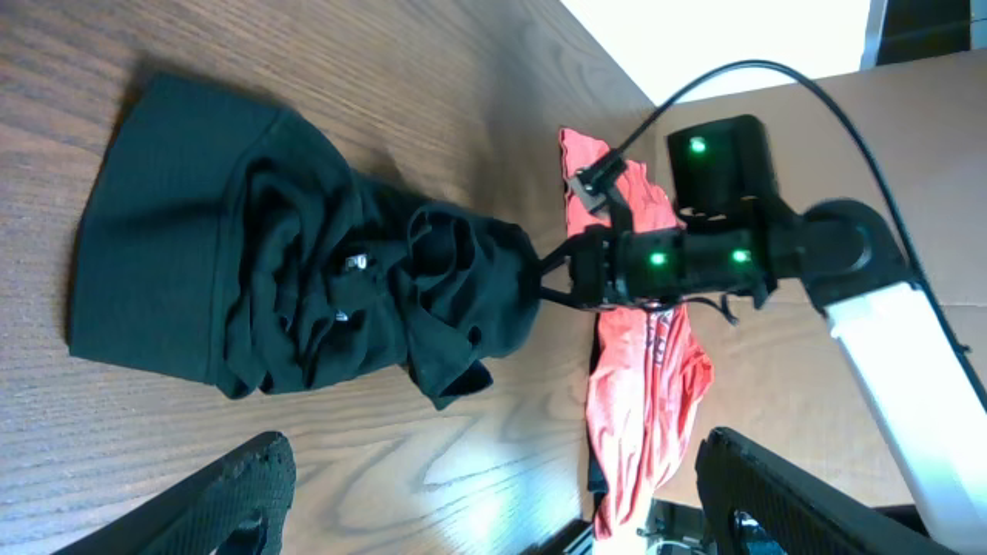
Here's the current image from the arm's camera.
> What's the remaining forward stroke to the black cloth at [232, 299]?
178 millimetres
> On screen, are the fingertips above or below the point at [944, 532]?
above
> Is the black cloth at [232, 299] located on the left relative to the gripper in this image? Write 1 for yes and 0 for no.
1
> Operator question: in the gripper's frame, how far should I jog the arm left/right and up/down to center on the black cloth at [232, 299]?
left by 150 millimetres; down by 63 millimetres
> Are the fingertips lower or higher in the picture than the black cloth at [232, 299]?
lower
